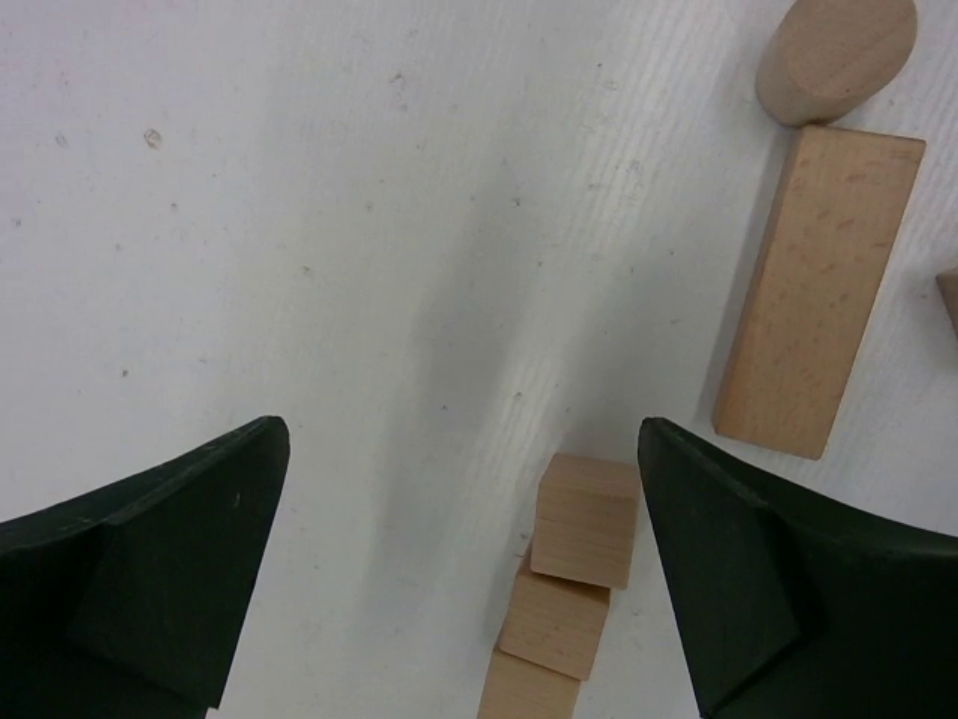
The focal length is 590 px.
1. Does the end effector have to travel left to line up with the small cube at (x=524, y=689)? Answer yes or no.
No
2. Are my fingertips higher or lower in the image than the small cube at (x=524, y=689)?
In the image, the fingertips appear higher than the small cube at (x=524, y=689).
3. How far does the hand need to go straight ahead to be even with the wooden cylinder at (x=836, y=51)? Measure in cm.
I'd say 7.0 centimetres.
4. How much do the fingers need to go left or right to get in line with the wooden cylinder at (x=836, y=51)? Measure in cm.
My estimate is 9.4 centimetres right.
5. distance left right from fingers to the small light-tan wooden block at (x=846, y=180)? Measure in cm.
10.7 centimetres right or so.
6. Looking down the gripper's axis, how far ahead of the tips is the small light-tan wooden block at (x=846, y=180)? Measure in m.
0.062 metres or so.
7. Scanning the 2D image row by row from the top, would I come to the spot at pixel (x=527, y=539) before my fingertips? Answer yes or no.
No.
